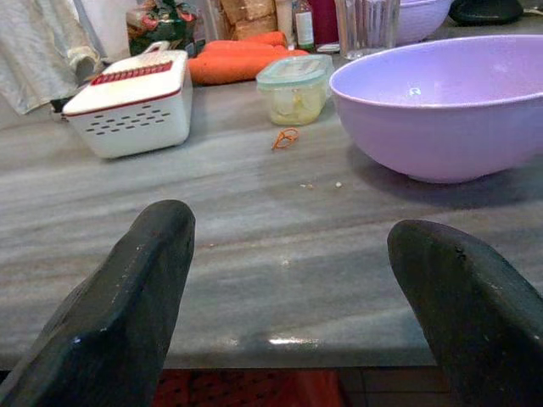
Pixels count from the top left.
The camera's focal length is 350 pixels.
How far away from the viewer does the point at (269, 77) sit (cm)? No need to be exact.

roughly 32 cm

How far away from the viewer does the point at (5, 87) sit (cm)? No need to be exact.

roughly 73 cm

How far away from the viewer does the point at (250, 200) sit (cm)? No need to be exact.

roughly 23 cm

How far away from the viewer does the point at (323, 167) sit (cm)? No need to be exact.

roughly 25 cm

